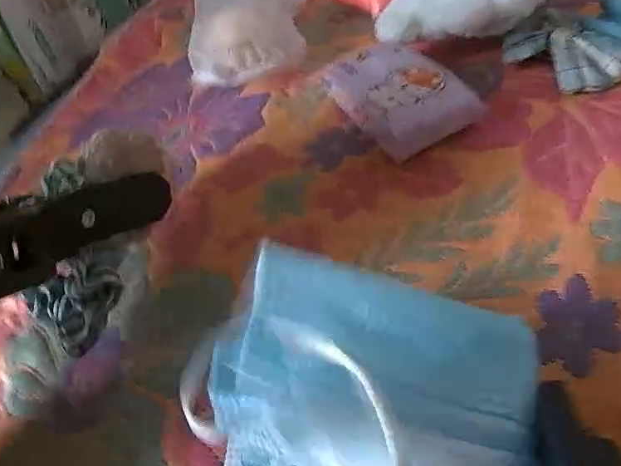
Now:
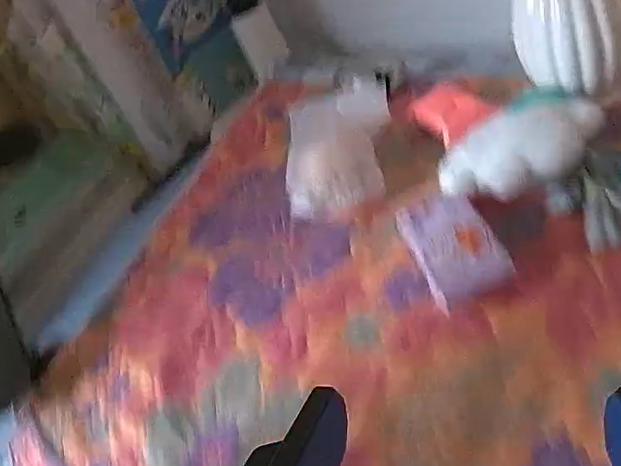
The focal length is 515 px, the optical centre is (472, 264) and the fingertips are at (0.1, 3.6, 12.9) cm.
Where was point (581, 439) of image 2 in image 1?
[601, 285]
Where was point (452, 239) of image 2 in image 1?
[400, 81]
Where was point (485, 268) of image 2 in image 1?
[444, 107]
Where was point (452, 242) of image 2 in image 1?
[399, 83]
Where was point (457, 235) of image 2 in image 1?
[405, 76]
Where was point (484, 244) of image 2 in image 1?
[441, 83]
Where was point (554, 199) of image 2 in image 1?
[513, 52]
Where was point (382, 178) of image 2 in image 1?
[303, 43]
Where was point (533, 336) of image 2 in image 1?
[513, 179]
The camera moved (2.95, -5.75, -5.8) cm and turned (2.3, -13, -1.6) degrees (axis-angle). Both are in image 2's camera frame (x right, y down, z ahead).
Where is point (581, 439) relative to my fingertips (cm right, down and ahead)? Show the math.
Same point in image 1: (601, 285)
Lens distortion: small
With the camera's turn undone = (601, 285) rotated by (-2.3, 13, 1.6) degrees = (735, 314)
Parallax in x = 735 - 581 = 154 px
Pixels from centre = 735 - 472 = 263 px
Depth = (focal length * move right - pixels from centre * move ahead) / parallax = (515 * 2.95 - 263 * (-5.8)) / 154 = (1519.25 - (-1525.4)) / 154 = 3044.65 / 154 = 19.8 cm
Right of the camera ≈ 4.4 cm
Down from the camera ≈ 7.1 cm
From the fingertips = (right, down, depth) - fingertips = (4.4, 7.1, 19.8) - (0.1, 3.6, 12.9) = (4.3, 3.5, 6.9) cm
Between the fingers? no
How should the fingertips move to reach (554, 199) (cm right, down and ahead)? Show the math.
Same point in image 1: (513, 52)
Lens distortion: too large to triangulate
Estimated depth ≈ 28.2 cm
Right of the camera = (x - centre x) * depth / focal length = (554 - 472) * 28.2 / 515 = 4.5 cm
Down from the camera = (y - centre y) * depth / focal length = (199 - 264) * 28.2 / 515 = -3.6 cm
From the fingertips = (right, down, depth) - fingertips = (4.5, -3.6, 28.2) - (0.1, 3.6, 12.9) = (4.4, -7.2, 15.3) cm
Between the fingers? no
